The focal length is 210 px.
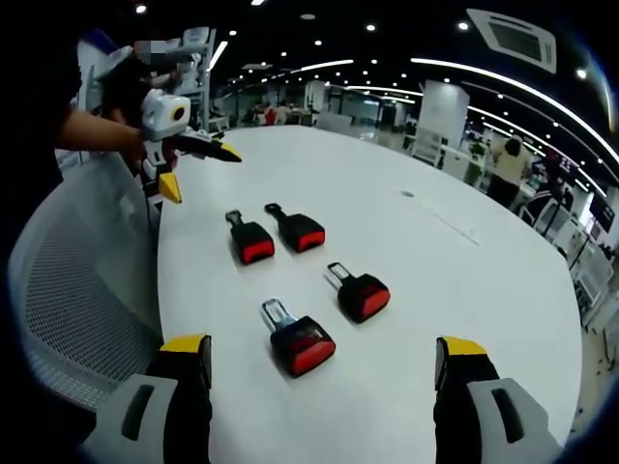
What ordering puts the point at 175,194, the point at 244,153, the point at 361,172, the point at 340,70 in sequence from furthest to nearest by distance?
the point at 340,70, the point at 244,153, the point at 361,172, the point at 175,194

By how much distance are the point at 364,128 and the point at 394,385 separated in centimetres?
605.1

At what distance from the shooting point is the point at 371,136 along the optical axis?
4728 millimetres

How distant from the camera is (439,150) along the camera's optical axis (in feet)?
7.63

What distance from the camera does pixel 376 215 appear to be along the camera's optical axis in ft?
1.41

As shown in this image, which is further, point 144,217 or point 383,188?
point 383,188

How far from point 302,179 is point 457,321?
19.71 inches

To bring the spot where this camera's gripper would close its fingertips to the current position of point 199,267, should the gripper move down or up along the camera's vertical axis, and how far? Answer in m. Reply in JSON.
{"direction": "up", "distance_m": 0.023}

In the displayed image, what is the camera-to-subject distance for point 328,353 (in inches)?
6.89

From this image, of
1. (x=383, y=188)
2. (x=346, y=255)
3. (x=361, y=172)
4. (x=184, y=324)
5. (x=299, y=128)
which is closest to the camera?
(x=184, y=324)

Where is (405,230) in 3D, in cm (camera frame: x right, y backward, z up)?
(18.4, -39.2, 2.0)

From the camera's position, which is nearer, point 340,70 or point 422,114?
point 422,114

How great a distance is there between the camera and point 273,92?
17.625ft

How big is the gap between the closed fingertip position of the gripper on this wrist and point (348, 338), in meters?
0.10

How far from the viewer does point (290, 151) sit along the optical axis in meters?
0.82

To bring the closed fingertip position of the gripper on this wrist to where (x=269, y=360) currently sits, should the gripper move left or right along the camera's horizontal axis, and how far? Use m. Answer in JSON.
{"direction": "left", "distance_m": 0.050}

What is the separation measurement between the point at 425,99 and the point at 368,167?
4.99 m

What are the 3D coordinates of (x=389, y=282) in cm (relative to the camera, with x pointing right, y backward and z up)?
(10.5, -27.6, -6.0)

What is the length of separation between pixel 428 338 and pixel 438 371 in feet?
0.50

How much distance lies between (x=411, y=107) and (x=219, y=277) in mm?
6100

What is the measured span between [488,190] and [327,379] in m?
2.61

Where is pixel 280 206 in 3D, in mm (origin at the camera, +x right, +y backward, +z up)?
(-72, -420, 71)

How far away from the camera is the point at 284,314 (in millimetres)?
224

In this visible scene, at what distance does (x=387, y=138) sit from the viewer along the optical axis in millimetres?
4639

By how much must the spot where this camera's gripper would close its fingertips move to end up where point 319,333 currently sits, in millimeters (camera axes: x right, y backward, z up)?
(0, -55, -27)

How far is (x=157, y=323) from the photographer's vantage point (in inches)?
8.18
